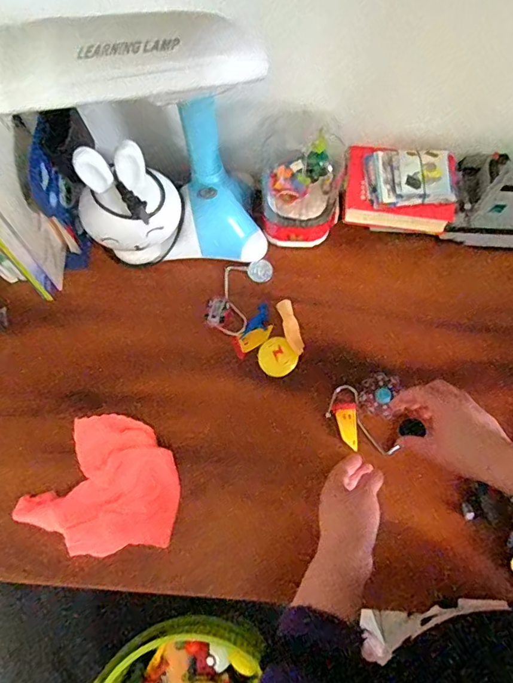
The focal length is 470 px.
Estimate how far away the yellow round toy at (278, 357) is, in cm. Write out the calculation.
Edges: (263, 343), (289, 374)
True size ≈ 5.2 cm
Size in the image = √((289 − 263)² + (374 − 343)²) = 40 px
Distance = focal length × true size ÷ size in the image = 470 × 5.2 ÷ 40 = 61.1 cm
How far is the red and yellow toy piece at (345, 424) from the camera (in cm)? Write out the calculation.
Edges: (349, 403), (353, 451)
True size ≈ 6.0 cm
Size in the image = √((353 − 349)² + (451 − 403)²) = 48 px
Distance = focal length × true size ÷ size in the image = 470 × 6.0 ÷ 48 = 58.8 cm
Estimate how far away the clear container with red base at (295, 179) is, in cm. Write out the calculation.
Edges: (300, 110), (300, 248)
True size ≈ 17.4 cm
Size in the image = 248 − 110 = 138 px
Distance = focal length × true size ÷ size in the image = 470 × 17.4 ÷ 138 = 59.3 cm
